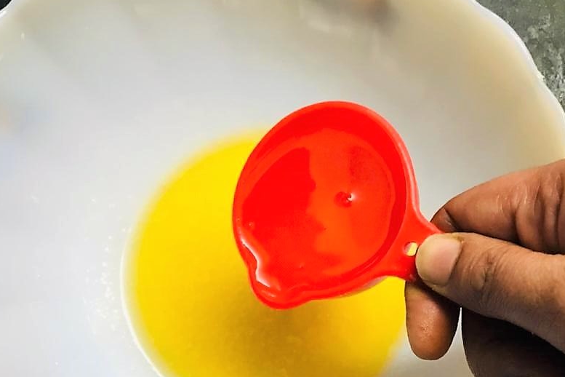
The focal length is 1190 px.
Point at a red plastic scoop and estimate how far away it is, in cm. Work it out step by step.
Pixel: (326, 206)
Edges: (270, 306), (379, 116)
Apparent size = sqrt((379 - 270)**2 + (306 - 116)**2) = 219 px
Physical size ~ 6.3 cm
Distance from the camera = focal length * physical size / apparent size = 1190 * 6.3 / 219 = 34.2 cm
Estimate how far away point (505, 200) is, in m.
0.310
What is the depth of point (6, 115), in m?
0.368
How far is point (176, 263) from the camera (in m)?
0.395
